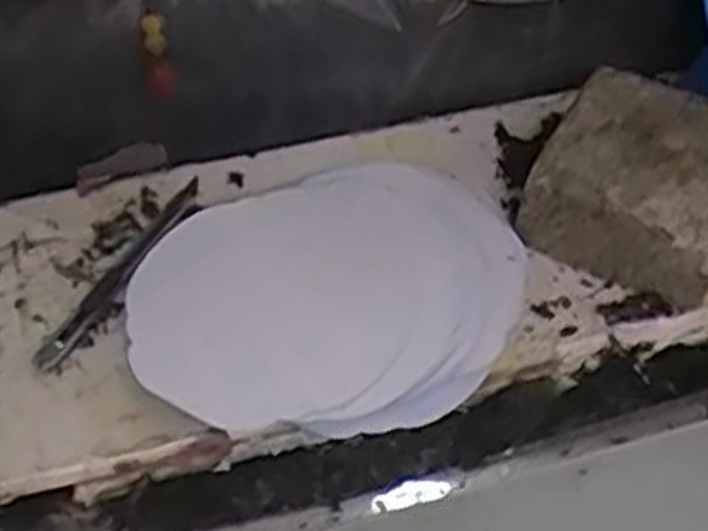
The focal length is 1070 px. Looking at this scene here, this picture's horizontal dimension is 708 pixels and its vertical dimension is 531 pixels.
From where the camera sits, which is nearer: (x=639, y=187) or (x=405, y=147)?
(x=639, y=187)

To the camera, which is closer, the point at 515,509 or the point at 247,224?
the point at 515,509

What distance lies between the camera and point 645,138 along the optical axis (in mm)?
537

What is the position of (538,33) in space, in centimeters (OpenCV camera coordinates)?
(10.4, -13.1, 60.4)

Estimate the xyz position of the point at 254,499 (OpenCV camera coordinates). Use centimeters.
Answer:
(-4.5, 10.5, 47.9)

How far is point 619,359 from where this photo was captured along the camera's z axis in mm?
521

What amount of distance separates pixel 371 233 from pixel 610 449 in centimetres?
15.8

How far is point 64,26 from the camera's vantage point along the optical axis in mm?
554

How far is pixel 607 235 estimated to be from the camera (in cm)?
52.1

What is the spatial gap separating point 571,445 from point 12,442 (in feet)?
0.834

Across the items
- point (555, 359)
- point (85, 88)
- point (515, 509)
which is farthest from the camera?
point (85, 88)

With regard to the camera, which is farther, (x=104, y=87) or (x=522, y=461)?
(x=104, y=87)

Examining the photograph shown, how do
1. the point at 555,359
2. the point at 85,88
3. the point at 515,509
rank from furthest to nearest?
the point at 85,88
the point at 555,359
the point at 515,509

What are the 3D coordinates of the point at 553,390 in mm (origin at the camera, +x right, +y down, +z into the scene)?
(96, 60, 511)

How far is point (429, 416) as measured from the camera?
484 millimetres

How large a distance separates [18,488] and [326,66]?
0.271 m

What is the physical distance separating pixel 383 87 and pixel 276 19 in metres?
0.070

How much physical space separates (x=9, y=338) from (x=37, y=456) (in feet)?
0.227

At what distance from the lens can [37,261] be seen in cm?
55.3

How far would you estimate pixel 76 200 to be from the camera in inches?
22.79

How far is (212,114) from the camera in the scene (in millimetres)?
611

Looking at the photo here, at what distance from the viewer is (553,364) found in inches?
20.27
